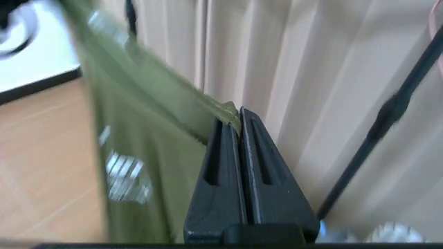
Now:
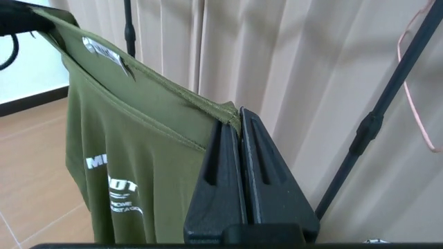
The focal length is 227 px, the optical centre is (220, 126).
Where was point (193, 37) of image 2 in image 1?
[199, 14]
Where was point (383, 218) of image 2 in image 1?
[399, 202]
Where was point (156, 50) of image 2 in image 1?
[161, 29]
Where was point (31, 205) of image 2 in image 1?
[46, 187]
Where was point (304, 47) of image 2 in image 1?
[319, 21]
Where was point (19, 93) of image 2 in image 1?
[28, 78]
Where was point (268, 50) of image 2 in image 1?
[279, 26]
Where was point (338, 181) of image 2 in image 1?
[355, 167]
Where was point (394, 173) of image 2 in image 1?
[415, 157]
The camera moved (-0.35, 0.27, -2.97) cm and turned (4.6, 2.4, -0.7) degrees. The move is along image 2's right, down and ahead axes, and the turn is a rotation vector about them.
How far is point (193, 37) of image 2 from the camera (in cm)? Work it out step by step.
Match in image 1: (199, 14)
Lens distortion: small
Corrected for the turn = (199, 14) rotated by (-4.6, -2.4, 0.7) degrees = (191, 35)
Shift in x = 191 − 193 = -2 px, too small to triangulate
Depth by eye ≈ 84.0 cm
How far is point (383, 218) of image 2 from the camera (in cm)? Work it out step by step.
Match in image 1: (399, 202)
Lens distortion: small
Corrected for the turn = (399, 202) rotated by (-4.6, -2.4, 0.7) degrees = (388, 222)
Shift in x = 388 − 383 = 5 px, too small to triangulate
Depth by eye ≈ 77.8 cm
